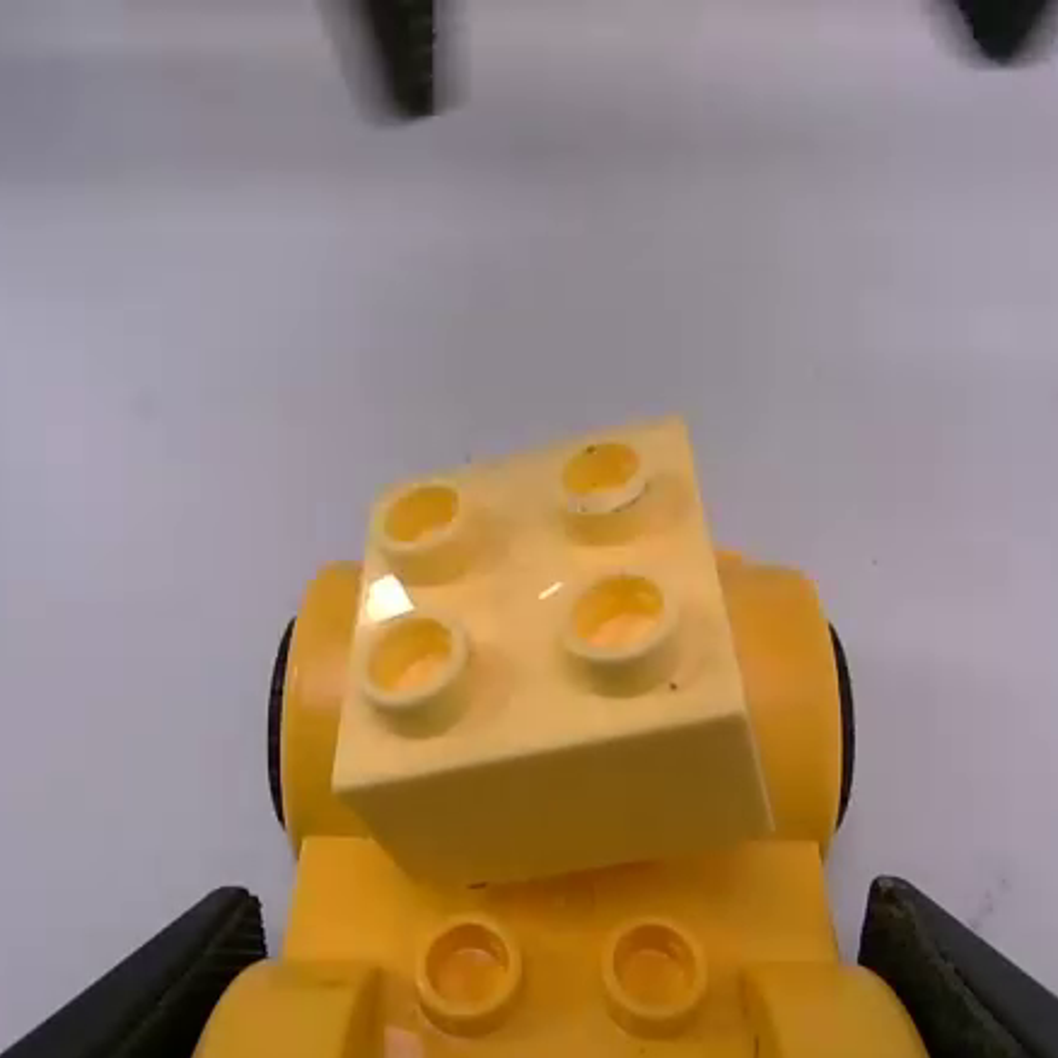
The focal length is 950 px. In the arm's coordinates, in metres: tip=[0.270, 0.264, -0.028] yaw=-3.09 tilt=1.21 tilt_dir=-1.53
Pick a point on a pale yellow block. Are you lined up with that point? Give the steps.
Pale yellow block: pixel (530, 735)
Where the gripper would land, going straight down: (558, 938)
Gap right in the image ≈ -0.002 m
Gap up in the image ≈ 0.001 m
Image right, in the arm's axes = (cos(yaw), sin(yaw)) = (cos(-3.09), sin(-3.09)) = (-0.999, -0.052)
Image up, in the arm's axes = (-sin(yaw), cos(yaw)) = (0.052, -0.999)
Move = gap right * image right + gap up * image up = -0.002 * (-0.999, -0.052) + 0.001 * (0.052, -0.999) = (0.002, -0.001) m
Goal = tip + move = (0.270, 0.264) + (0.002, -0.001) = (0.272, 0.263) m
Distance to move = sqrt(0.002^2 + (-0.001)^2) = 0.002 m
Lined up (within 0.02 m)? 0.002 < 0.02, so yes
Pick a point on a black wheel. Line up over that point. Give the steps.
Black wheel: pixel (276, 699)
Where the gripper would land, going straight down: (558, 938)
Gap right in the image ≈ -0.029 m
Gap up in the image ≈ 0.021 m
Image right, in the arm's axes = (cos(yaw), sin(yaw)) = (cos(-3.09), sin(-3.09)) = (-0.999, -0.052)
Image up, in the arm's axes = (-sin(yaw), cos(yaw)) = (0.052, -0.999)
Move = gap right * image right + gap up * image up = -0.029 * (-0.999, -0.052) + 0.021 * (0.052, -0.999) = (0.030, -0.019) m
Goal = tip + move = (0.270, 0.264) + (0.030, -0.019) = (0.300, 0.245) m
Distance to move = sqrt(0.030^2 + (-0.019)^2) = 0.036 m
Lined up already (within 0.02 m)? 0.036 >= 0.02, so no
